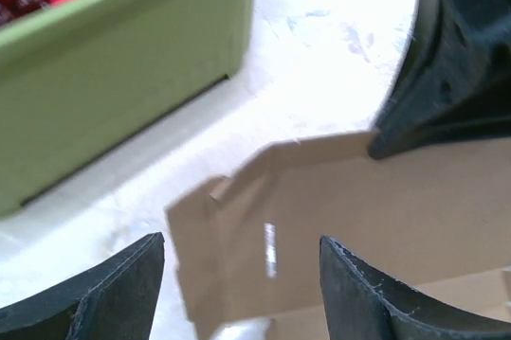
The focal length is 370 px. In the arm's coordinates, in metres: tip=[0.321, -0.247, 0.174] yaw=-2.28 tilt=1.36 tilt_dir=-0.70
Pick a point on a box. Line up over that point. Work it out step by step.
Box: at (63, 82)
Going straight down, the gripper lands at: (248, 310)
Error right in the picture ≈ -0.124 m
Error up in the picture ≈ 0.127 m
Picture right, in the arm's axes = (cos(yaw), sin(yaw)) = (cos(-2.28), sin(-2.28)) = (-0.651, -0.759)
Picture up, in the arm's axes = (-sin(yaw), cos(yaw)) = (0.759, -0.651)
Move = error right × picture right + error up × picture up = -0.124 × (-0.651, -0.759) + 0.127 × (0.759, -0.651) = (0.177, 0.011) m
Goal = tip + move = (0.321, -0.247) + (0.177, 0.011) = (0.498, -0.236) m
Distance to move = √(0.177² + 0.011²) = 0.177 m
Lined up to begin with (within 0.02 m)? 0.177 ≥ 0.02, so no
